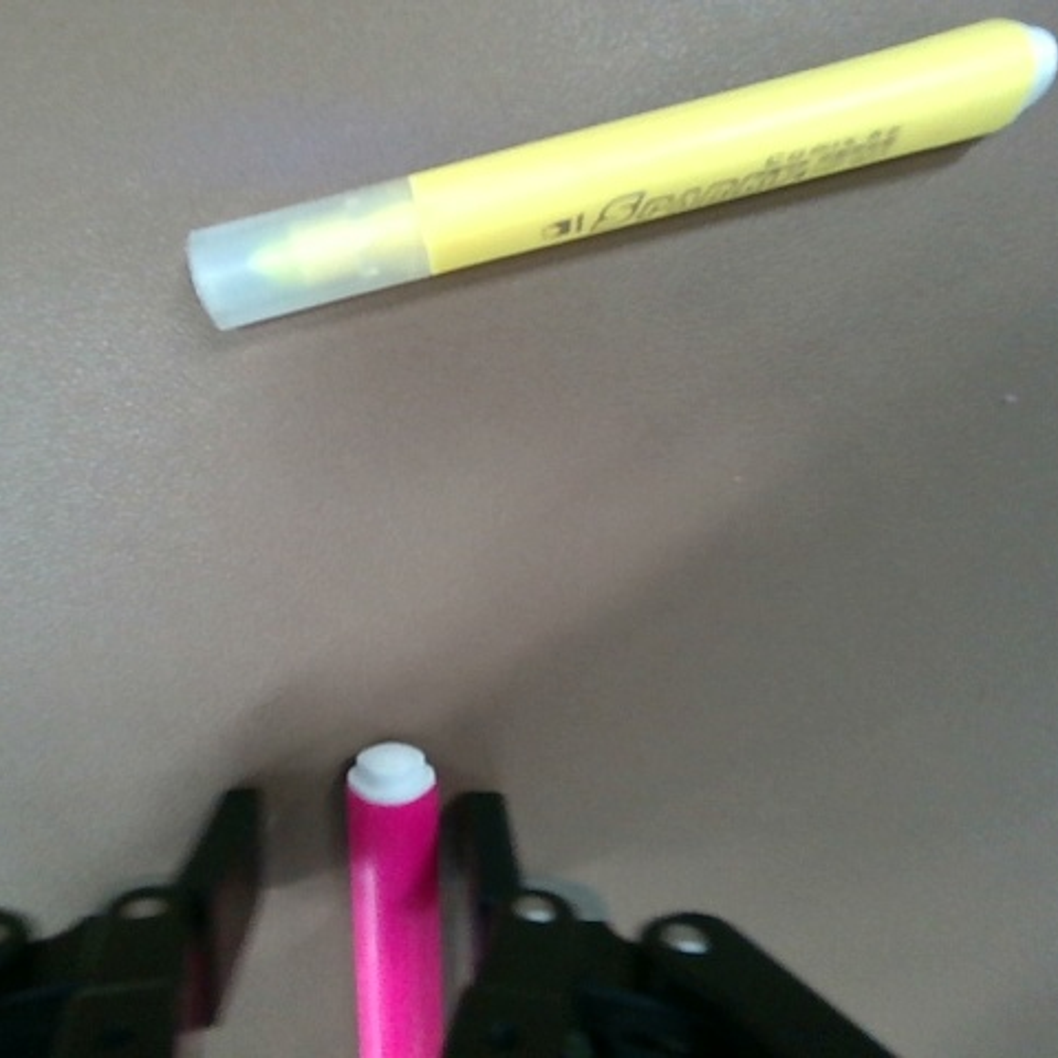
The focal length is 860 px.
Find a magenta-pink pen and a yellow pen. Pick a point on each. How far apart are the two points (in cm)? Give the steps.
Magenta-pink pen: pixel (393, 799), depth ≈ 14.3 cm
Yellow pen: pixel (953, 87), depth ≈ 12.4 cm
Offset in the image plane ≈ 13.8 cm
Depth offset = 14.3 − 12.4 = 1.9 cm
Total distance = √(offset in the image plane² + depth offset²) = √(13.8² + 1.9²) = 13.9 cm
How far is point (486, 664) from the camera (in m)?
0.151
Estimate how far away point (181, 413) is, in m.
0.142
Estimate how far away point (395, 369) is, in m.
0.142
